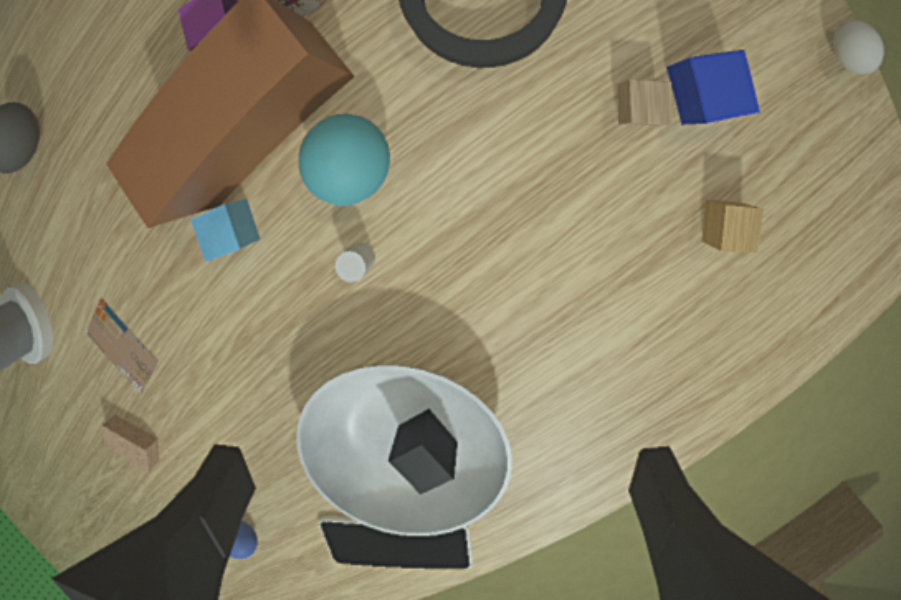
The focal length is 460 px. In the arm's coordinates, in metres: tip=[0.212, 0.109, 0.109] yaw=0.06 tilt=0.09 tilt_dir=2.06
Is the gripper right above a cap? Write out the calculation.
Cap: pixel (354, 261)
Going straight down, the gripper lands at: (467, 270)
Offset right in the image ~ -0.070 m
Offset up in the image ~ 0.013 m
Image right, in the arm's axes = (cos(yaw), sin(yaw)) = (cos(0.06), sin(0.06)) = (0.998, 0.060)
Image up, in the arm's axes = (-sin(yaw), cos(yaw)) = (-0.060, 0.998)
Move = offset right * image right + offset up * image up = -0.070 * (0.998, 0.060) + 0.013 * (-0.060, 0.998) = (-0.071, 0.009) m
Target = tip + move = (0.212, 0.109) + (-0.071, 0.009) = (0.141, 0.118) m
Distance to move = sqrt((-0.071)**2 + 0.009**2) = 0.072 m
Lined up (within 0.02 m)? 0.072 >= 0.02, so no
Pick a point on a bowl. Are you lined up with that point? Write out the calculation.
Bowl: pixel (364, 435)
Going straight down, the gripper lands at: (467, 270)
Offset right in the image ~ -0.085 m
Offset up in the image ~ -0.137 m
Image right, in the arm's axes = (cos(yaw), sin(yaw)) = (cos(0.06), sin(0.06)) = (0.998, 0.060)
Image up, in the arm's axes = (-sin(yaw), cos(yaw)) = (-0.060, 0.998)
Move = offset right * image right + offset up * image up = -0.085 * (0.998, 0.060) + (-0.137) * (-0.060, 0.998) = (-0.077, -0.142) m
Target = tip + move = (0.212, 0.109) + (-0.077, -0.142) = (0.135, -0.033) m
Distance to move = sqrt((-0.077)**2 + (-0.142)**2) = 0.162 m
Lined up (within 0.02 m)? 0.162 >= 0.02, so no
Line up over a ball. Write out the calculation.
Ball: pixel (344, 159)
Going straight down, the gripper lands at: (467, 270)
Offset right in the image ~ -0.064 m
Offset up in the image ~ 0.078 m
Image right, in the arm's axes = (cos(yaw), sin(yaw)) = (cos(0.06), sin(0.06)) = (0.998, 0.060)
Image up, in the arm's axes = (-sin(yaw), cos(yaw)) = (-0.060, 0.998)
Move = offset right * image right + offset up * image up = -0.064 * (0.998, 0.060) + 0.078 * (-0.060, 0.998) = (-0.069, 0.074) m
Target = tip + move = (0.212, 0.109) + (-0.069, 0.074) = (0.143, 0.183) m
Distance to move = sqrt((-0.069)**2 + 0.074**2) = 0.101 m
Lined up before the move (within 0.02 m)? 0.101 >= 0.02, so no
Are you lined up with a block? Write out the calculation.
Block: pixel (424, 452)
Going straight down, the gripper lands at: (467, 270)
Offset right in the image ~ -0.029 m
Offset up in the image ~ -0.114 m
Image right, in the arm's axes = (cos(yaw), sin(yaw)) = (cos(0.06), sin(0.06)) = (0.998, 0.060)
Image up, in the arm's axes = (-sin(yaw), cos(yaw)) = (-0.060, 0.998)
Move = offset right * image right + offset up * image up = -0.029 * (0.998, 0.060) + (-0.114) * (-0.060, 0.998) = (-0.022, -0.116) m
Target = tip + move = (0.212, 0.109) + (-0.022, -0.116) = (0.190, -0.007) m
Distance to move = sqrt((-0.022)**2 + (-0.116)**2) = 0.118 m
Lined up (within 0.02 m)? 0.118 >= 0.02, so no
